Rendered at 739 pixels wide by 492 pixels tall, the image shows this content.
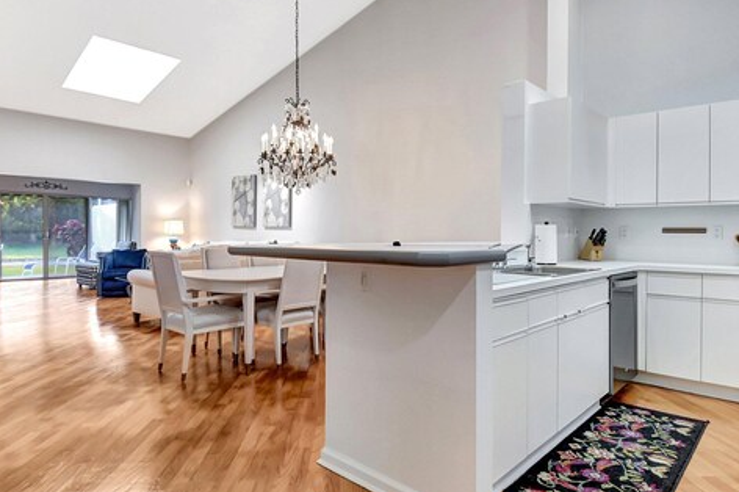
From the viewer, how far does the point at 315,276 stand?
4.04 metres

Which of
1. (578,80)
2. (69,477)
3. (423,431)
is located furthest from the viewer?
(578,80)

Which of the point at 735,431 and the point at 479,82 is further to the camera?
the point at 479,82

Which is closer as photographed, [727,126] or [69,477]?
[69,477]

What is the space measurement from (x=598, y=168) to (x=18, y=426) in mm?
4167

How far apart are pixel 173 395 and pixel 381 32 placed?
5.06 metres

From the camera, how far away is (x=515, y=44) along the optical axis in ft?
16.3

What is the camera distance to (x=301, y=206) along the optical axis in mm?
7524

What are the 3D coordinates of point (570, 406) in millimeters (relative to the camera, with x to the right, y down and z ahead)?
(1064, 846, 2499)

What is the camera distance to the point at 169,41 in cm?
664

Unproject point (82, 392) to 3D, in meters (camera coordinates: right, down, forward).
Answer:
(-1.94, 0.99, 3.35)

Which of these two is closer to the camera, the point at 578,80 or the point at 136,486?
the point at 136,486

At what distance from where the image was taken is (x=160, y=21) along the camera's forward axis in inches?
245

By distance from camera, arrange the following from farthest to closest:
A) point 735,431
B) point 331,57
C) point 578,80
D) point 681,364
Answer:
point 331,57
point 578,80
point 681,364
point 735,431

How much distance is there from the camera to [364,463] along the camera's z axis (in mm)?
2122

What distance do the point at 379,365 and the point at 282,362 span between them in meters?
2.20

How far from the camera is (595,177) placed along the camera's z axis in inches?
143

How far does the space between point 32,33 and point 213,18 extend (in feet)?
7.12

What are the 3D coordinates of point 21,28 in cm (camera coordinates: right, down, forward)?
(-418, -261, 599)

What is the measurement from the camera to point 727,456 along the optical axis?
2.35 m

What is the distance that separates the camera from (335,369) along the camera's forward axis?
2.24m

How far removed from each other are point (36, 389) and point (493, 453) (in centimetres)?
317

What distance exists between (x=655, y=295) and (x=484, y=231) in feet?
6.81
